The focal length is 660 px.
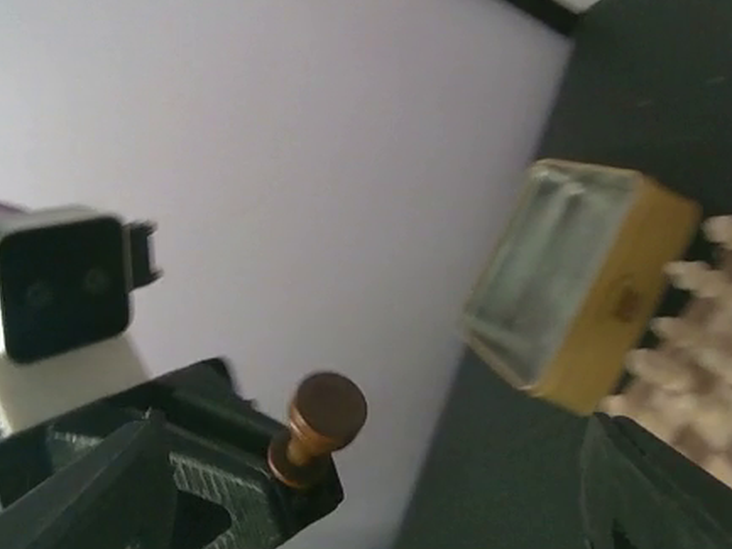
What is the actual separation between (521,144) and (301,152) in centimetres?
29.4

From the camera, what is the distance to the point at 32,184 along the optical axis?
68.7 centimetres

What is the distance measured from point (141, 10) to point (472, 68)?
41.2cm

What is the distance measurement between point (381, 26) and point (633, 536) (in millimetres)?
803

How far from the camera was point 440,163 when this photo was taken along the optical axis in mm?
828

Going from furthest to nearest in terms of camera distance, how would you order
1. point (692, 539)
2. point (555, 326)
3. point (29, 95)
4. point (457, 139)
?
point (457, 139) > point (29, 95) > point (555, 326) > point (692, 539)

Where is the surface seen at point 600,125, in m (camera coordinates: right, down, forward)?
(0.239, -0.152, 0.665)

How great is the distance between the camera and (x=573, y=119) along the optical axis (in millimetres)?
722

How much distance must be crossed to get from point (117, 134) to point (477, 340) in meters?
0.44

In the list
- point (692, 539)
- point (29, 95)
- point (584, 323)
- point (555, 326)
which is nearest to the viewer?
point (692, 539)

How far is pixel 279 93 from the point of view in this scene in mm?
770

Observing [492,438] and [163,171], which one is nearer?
[492,438]

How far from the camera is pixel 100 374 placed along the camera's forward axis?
0.713 ft

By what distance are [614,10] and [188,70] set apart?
49.2cm

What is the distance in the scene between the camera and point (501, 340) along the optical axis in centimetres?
65.5

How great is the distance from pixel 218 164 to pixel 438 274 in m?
0.30

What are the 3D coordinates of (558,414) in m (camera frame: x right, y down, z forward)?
(0.156, 0.113, 0.545)

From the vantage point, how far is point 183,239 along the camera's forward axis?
73.5 centimetres

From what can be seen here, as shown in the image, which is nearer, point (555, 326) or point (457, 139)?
point (555, 326)

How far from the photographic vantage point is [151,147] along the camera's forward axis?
2.380 ft

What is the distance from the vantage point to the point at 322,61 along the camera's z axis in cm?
78.5

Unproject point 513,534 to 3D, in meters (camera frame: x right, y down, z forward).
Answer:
(0.117, 0.206, 0.540)

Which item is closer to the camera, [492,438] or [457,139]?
[492,438]
